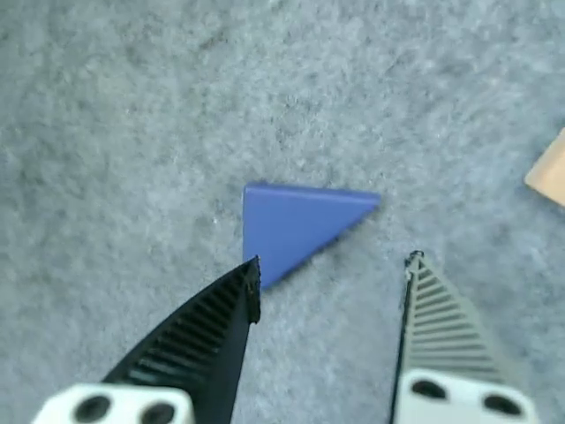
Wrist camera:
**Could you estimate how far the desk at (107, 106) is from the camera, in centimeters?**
Roughly 14.3 cm.

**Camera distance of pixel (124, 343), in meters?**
Roughly 0.179 m.

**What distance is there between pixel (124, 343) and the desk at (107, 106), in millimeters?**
Roughly 103 mm.

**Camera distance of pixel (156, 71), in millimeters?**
Roughly 137 mm.

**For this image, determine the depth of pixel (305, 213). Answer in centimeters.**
Roughly 14.1 cm.

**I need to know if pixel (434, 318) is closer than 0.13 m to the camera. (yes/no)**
Yes.

